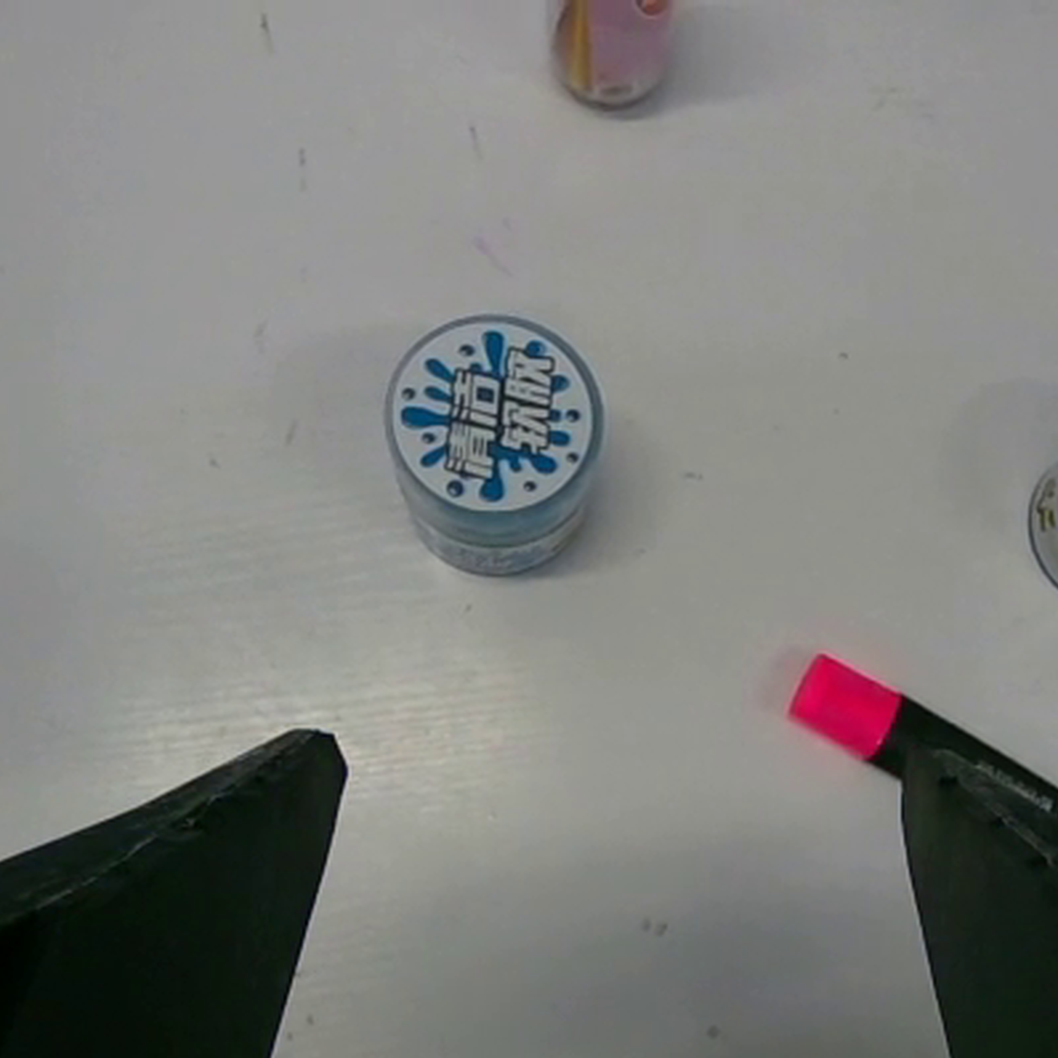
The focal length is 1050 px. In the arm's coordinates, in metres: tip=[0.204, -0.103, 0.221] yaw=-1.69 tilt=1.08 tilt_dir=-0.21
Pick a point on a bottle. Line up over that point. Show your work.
Bottle: pixel (607, 41)
Going straight down, the gripper lands at: (542, 814)
Error right in the picture ≈ 0.014 m
Error up in the picture ≈ 0.264 m
Picture right, in the arm's axes = (cos(yaw), sin(yaw)) = (cos(-1.69), sin(-1.69)) = (-0.119, -0.993)
Picture up, in the arm's axes = (-sin(yaw), cos(yaw)) = (0.993, -0.119)
Move = error right * picture right + error up * picture up = 0.014 * (-0.119, -0.993) + 0.264 * (0.993, -0.119) = (0.260, -0.045) m
Target = tip + move = (0.204, -0.103) + (0.260, -0.045) = (0.464, -0.148) m
Length of the move = sqrt(0.260^2 + (-0.045)^2) = 0.264 m
Lined up before moving (within 0.02 m)? 0.264 >= 0.02, so no
